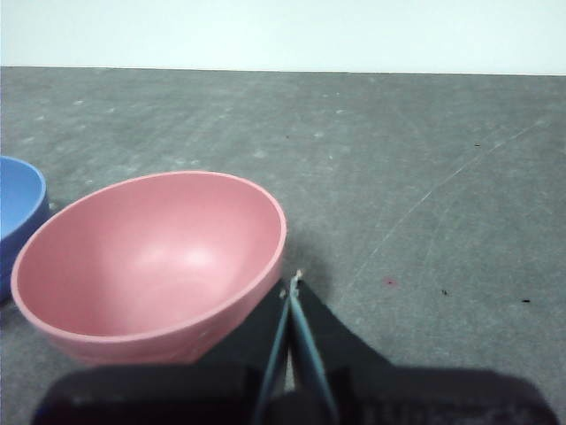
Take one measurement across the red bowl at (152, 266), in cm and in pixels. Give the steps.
Actual size: about 13.9 cm
Edges: (14, 272), (281, 262)
Size in pixels = sqrt((281 - 14)^2 + (272 - 262)^2) = 267 px
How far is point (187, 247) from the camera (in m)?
0.302
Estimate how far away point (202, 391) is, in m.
0.054
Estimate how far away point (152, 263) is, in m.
0.294
